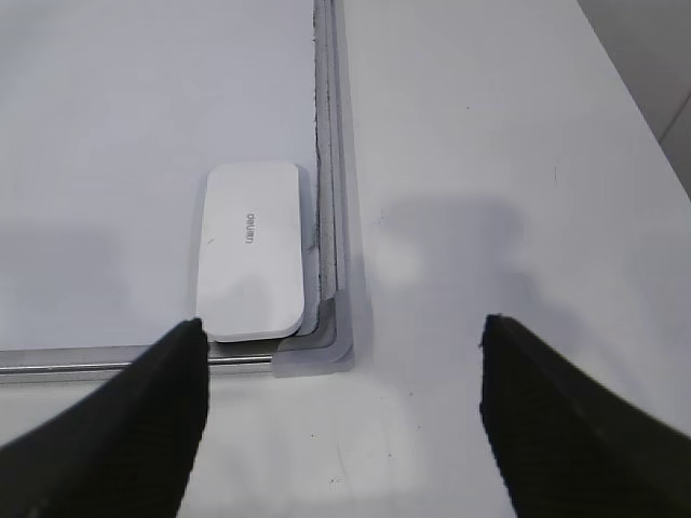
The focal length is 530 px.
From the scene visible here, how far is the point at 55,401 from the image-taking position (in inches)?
11.83

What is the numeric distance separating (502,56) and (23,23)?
1.504ft

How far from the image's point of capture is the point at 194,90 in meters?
0.456

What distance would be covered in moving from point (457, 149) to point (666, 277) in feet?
0.563

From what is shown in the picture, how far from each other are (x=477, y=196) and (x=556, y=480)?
12.76 inches

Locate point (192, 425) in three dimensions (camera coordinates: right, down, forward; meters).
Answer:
(-0.032, 0.038, 0.109)

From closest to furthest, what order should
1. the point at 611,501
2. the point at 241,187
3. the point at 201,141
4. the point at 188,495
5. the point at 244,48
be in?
the point at 611,501 < the point at 188,495 < the point at 241,187 < the point at 201,141 < the point at 244,48

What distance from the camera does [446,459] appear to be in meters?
0.284

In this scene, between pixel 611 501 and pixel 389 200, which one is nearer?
pixel 611 501

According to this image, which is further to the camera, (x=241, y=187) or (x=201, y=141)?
(x=201, y=141)

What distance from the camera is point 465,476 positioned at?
27.9cm

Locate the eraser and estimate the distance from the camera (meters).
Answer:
(252, 250), 0.327 meters

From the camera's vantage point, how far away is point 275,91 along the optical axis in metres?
0.456

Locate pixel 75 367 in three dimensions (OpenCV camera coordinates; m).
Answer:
(-0.156, 0.073, 0.306)

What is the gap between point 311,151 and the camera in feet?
1.340

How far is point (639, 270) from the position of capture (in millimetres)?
356

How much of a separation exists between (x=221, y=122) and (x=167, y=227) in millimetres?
110

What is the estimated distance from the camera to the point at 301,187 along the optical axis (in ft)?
1.260
